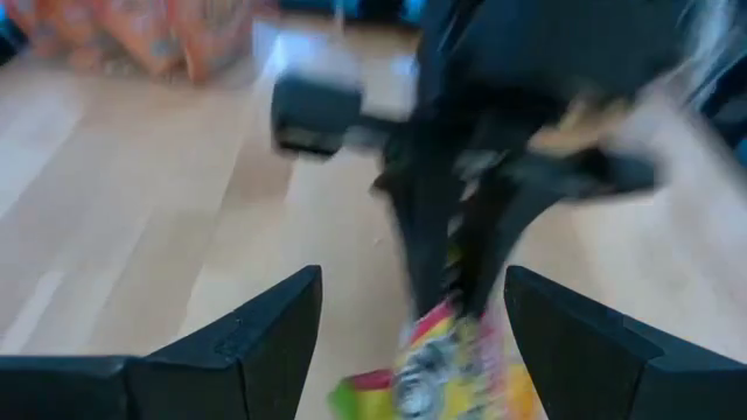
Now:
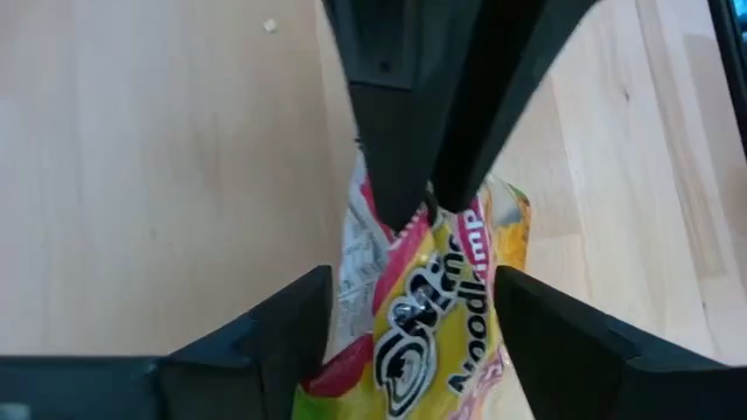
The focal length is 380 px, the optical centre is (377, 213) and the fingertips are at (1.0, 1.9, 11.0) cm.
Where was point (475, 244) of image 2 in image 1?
[486, 363]
